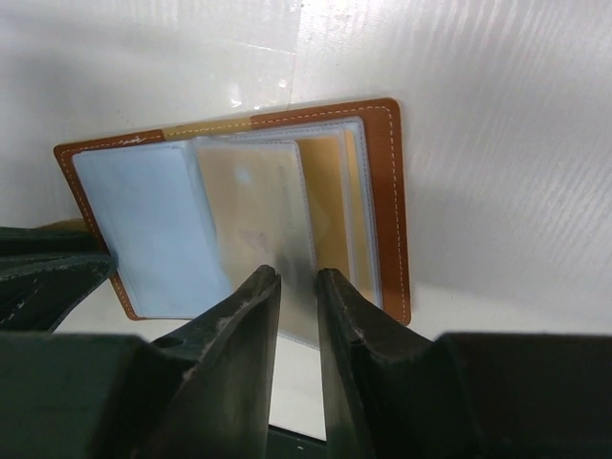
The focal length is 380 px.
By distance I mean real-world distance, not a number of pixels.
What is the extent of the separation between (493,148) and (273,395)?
0.181 metres

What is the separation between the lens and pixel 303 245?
160 mm

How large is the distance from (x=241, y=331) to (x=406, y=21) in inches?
4.51

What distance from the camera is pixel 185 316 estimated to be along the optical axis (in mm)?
194

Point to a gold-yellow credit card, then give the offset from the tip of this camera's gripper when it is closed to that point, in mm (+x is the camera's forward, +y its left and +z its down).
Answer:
[253, 205], offset (8, 20, -28)

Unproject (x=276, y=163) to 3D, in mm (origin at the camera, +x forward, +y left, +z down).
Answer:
(148, 12, -26)

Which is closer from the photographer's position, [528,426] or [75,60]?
[528,426]

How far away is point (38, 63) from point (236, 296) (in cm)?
13.7

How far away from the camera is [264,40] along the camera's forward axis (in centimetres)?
13.6

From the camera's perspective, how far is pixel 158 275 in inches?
7.23

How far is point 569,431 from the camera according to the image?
28mm

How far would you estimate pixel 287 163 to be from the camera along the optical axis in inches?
5.77

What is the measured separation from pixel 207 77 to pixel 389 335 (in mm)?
120

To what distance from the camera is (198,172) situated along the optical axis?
15.6 cm

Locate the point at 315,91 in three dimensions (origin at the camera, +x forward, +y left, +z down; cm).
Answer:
(14.1, -0.3, -5.2)

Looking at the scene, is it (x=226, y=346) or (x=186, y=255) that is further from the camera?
(x=186, y=255)

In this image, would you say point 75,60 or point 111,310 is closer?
point 75,60

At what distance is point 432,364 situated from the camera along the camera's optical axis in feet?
0.121
